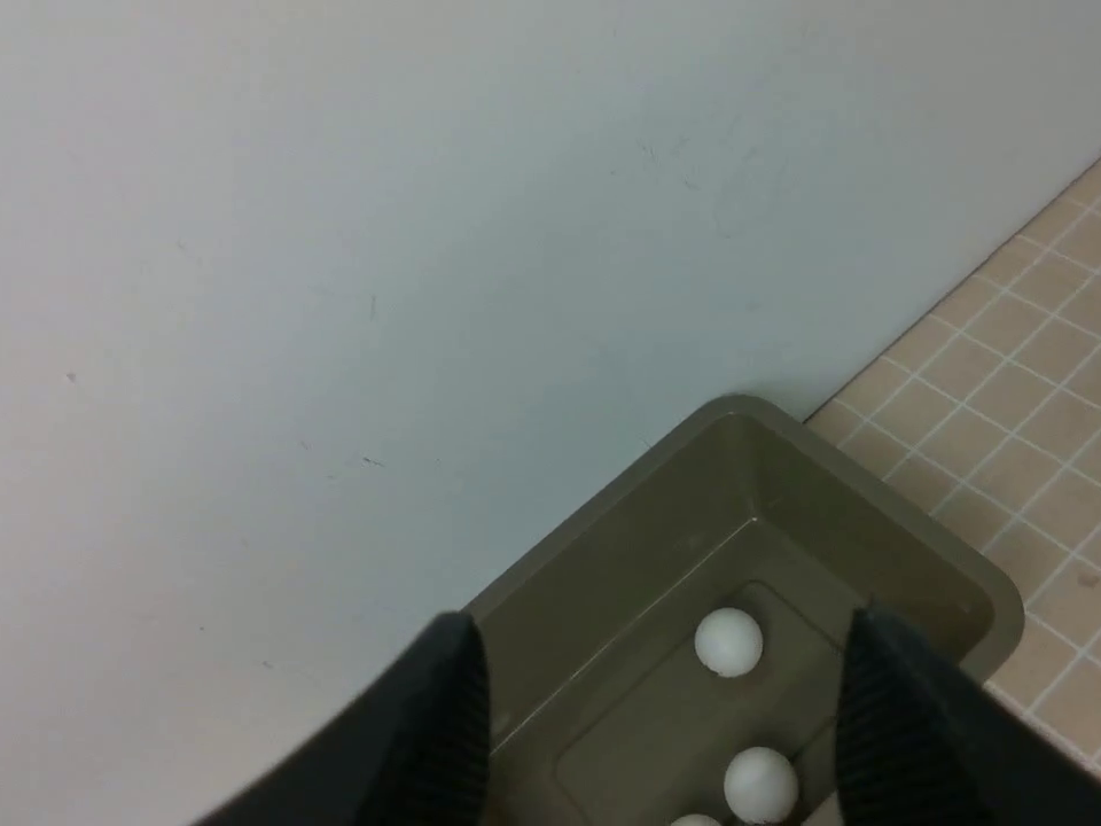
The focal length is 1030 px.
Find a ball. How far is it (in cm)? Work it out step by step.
Pixel: (729, 634)
Edge pixels: (728, 608), (728, 677)
Apparent size = 677 − 608 = 69 px
True size ≈ 3.8 cm
Depth = focal length × true size ÷ apparent size = 1030 × 3.8 ÷ 69 = 56.7 cm
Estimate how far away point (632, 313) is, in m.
0.55
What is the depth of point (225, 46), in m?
0.34
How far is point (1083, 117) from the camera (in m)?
0.77
